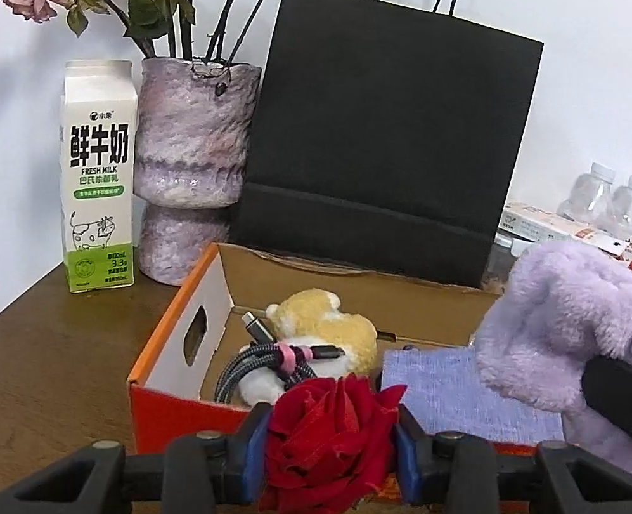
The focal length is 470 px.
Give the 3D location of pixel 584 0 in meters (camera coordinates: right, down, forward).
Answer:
(0.322, -0.323, 0.451)

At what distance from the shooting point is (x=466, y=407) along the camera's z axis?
31.5cm

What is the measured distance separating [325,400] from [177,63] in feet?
1.232

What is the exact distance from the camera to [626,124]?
49.9 centimetres

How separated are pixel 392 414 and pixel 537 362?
51 millimetres

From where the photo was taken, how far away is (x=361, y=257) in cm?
47.4

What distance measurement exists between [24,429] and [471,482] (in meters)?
0.313

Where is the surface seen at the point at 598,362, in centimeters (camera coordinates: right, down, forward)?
(8.8, 3.1, 12.6)

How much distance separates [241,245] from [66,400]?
235mm

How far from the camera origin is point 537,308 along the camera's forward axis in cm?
13.6

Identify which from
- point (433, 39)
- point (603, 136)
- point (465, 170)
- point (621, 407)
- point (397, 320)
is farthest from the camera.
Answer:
point (603, 136)

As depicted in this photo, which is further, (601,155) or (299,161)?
(601,155)

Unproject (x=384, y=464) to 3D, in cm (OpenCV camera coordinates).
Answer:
(1.8, 5.6, 11.8)

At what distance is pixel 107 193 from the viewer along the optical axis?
0.433m

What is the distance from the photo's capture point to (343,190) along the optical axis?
1.495 feet

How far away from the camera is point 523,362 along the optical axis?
0.138 metres

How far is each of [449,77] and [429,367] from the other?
26.1 centimetres

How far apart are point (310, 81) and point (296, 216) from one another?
0.132 metres

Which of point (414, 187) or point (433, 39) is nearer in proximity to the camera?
point (433, 39)

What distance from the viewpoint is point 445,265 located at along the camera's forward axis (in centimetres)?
46.7

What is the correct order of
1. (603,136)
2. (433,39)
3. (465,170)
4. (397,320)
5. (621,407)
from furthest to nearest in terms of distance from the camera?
(603,136) > (397,320) > (465,170) > (433,39) > (621,407)

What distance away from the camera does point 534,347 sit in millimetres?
138

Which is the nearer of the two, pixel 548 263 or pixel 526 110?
pixel 548 263
